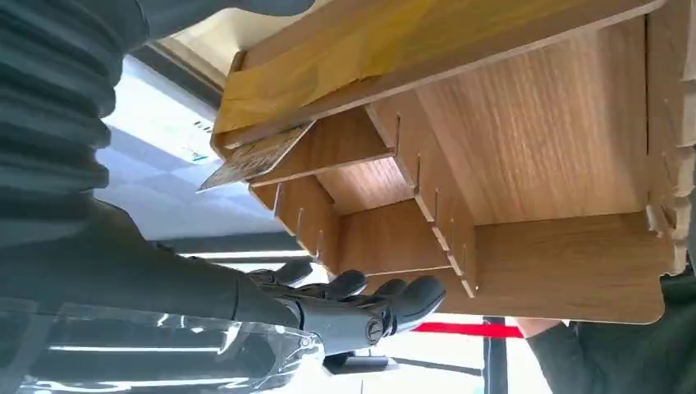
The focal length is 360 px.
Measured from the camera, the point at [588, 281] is 0.202 metres away.
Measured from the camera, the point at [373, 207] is 0.277 metres away.
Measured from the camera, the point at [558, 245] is 0.219 metres away.
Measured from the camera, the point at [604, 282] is 0.197 metres away.
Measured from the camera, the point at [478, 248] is 0.248 metres away.
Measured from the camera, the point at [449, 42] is 0.132 metres away.
